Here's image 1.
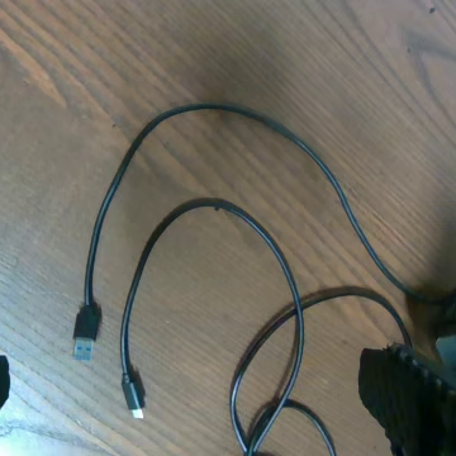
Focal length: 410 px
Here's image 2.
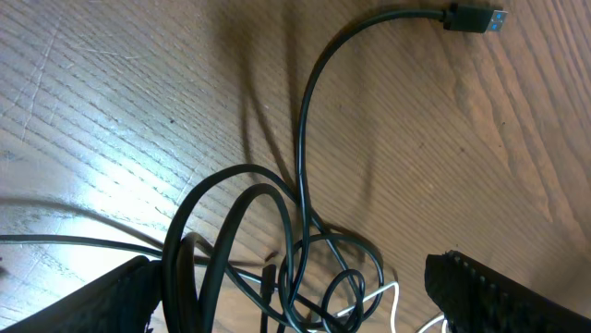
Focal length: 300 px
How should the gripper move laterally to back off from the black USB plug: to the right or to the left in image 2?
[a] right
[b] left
b

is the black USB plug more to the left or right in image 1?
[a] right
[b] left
b

